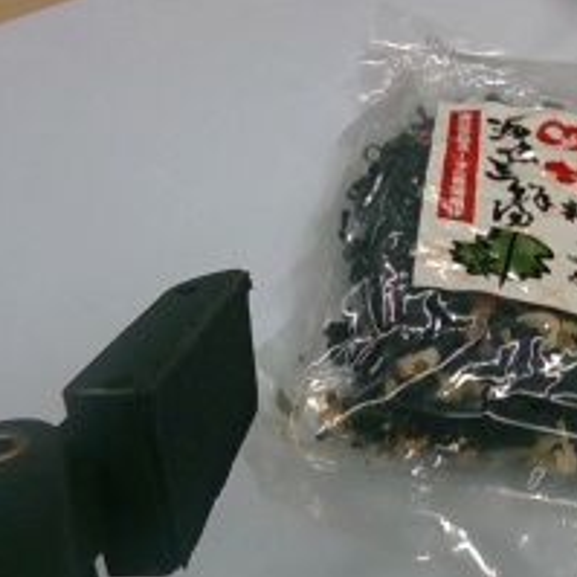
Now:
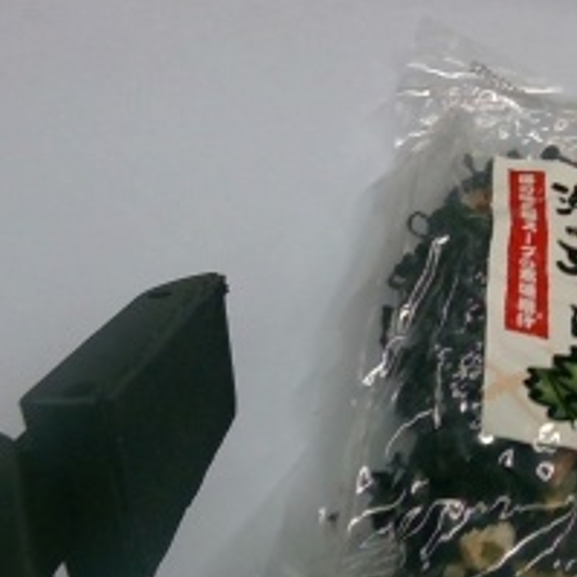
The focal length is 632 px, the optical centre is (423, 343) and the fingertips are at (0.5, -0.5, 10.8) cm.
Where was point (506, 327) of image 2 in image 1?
[438, 216]
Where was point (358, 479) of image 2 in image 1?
[321, 330]
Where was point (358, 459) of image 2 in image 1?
[321, 313]
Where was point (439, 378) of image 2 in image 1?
[382, 254]
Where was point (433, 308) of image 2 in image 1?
[379, 207]
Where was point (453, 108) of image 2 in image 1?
[405, 70]
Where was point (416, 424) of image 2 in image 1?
[363, 286]
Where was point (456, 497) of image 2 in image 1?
[394, 332]
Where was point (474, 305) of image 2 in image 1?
[411, 203]
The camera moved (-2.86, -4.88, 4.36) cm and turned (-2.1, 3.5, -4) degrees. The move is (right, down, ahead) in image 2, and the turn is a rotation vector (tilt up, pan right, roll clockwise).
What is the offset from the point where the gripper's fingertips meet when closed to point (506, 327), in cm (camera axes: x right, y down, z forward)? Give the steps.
Same point in image 1: (438, 216)
Lens distortion: small
Without the rotation = (438, 216) rotated by (2.1, -3.5, 4) degrees = (409, 192)
Disparity in y = 192 − 327 = -135 px
Pixels from centre = 192 − 343 = -151 px
Depth = (focal length × move down − pixels from centre × move ahead) ÷ disparity = (632 × (-4.88) − (-151) × 4.36) ÷ (-135) = (-3084.16 − (-658.36)) ÷ (-135) = -2425.8 ÷ (-135) = 18.0 cm
Right of the camera = (x − centre x) × depth ÷ focal length = (506 − 423) × 18.0 ÷ 632 = 2.4 cm
Down from the camera = (y − centre y) × depth ÷ focal length = (327 − 343) × 18.0 ÷ 632 = -0.5 cm
From the fingertips = (right, down, depth) − fingertips = (2.4, -0.5, 18.0) − (0.5, -0.5, 10.8) = (1.9, 0.0, 7.2) cm
Between the fingers? no
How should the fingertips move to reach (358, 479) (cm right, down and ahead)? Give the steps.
Same point in image 1: (321, 330)
Lens distortion: small
Without the rotation = (321, 330) rotated by (2.1, -3.5, 4) degrees = (283, 298)
Disparity in y = 298 − 479 = -181 px
Pixels from centre = 298 − 343 = -45 px
Depth = (focal length × move down − pixels from centre × move ahead) ÷ disparity = (632 × (-4.88) − (-45) × 4.36) ÷ (-181) = (-3084.16 − (-196.2)) ÷ (-181) = -2887.96 ÷ (-181) = 16.0 cm
Right of the camera = (x − centre x) × depth ÷ focal length = (358 − 423) × 16.0 ÷ 632 = -1.6 cm
Down from the camera = (y − centre y) × depth ÷ focal length = (479 − 343) × 16.0 ÷ 632 = 3.4 cm
From the fingertips = (right, down, depth) − fingertips = (-1.6, 3.4, 16.0) − (0.5, -0.5, 10.8) = (-2.1, 3.9, 5.2) cm
Between the fingers? no
